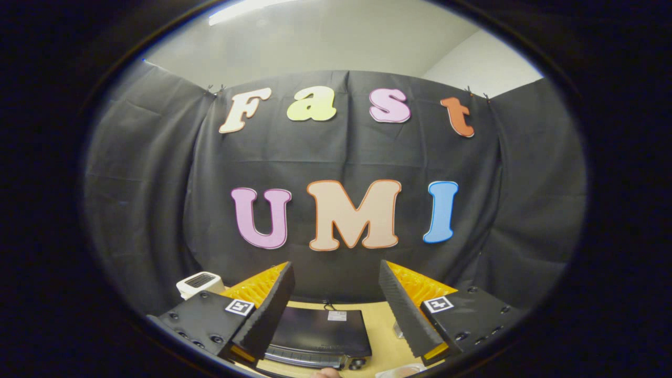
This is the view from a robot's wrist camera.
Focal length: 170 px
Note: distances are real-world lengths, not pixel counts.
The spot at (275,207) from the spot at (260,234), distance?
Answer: 15.9 centimeters.
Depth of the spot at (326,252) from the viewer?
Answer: 64.0 centimeters.
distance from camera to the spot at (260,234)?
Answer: 65.1 centimeters.
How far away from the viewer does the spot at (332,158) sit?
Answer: 63.3 centimeters.
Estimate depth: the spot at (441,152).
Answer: 62.5 centimeters.
